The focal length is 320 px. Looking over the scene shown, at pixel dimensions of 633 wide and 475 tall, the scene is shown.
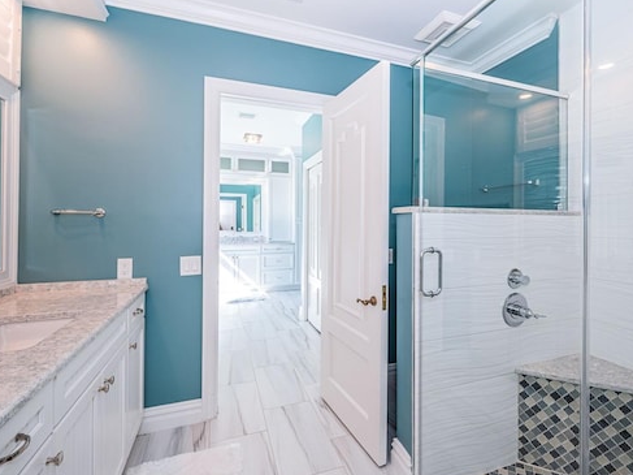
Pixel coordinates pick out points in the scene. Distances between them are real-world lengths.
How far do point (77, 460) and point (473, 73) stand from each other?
2.98 m

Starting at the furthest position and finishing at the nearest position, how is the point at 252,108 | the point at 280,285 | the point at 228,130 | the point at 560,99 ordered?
the point at 280,285
the point at 228,130
the point at 252,108
the point at 560,99

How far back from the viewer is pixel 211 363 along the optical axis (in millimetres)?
2206

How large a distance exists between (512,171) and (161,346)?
2.65 metres

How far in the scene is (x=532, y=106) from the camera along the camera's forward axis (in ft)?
6.92

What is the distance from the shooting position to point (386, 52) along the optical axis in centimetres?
244

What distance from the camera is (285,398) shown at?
8.15 feet

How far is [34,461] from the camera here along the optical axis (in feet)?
2.98

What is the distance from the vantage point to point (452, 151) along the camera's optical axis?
2.27 m

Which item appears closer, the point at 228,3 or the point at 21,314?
the point at 21,314

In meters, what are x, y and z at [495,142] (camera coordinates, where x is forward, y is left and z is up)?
(2.25, -1.33, 0.70)

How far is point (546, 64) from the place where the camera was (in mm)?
2056

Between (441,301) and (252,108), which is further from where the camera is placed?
(252,108)

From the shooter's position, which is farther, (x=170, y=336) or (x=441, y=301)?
(x=170, y=336)

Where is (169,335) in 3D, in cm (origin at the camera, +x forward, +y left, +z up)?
(214, 92, -62)

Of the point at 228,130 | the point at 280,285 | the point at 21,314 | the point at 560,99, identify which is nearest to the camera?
the point at 21,314

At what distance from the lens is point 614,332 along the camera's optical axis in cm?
168

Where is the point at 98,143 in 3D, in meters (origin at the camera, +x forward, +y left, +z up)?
(1.99, 1.29, 0.56)

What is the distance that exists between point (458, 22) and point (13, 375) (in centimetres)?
261

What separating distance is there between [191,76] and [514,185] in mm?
2287

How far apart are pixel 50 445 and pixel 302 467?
1.24m

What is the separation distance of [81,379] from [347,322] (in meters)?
1.32

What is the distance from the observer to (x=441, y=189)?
2.14m
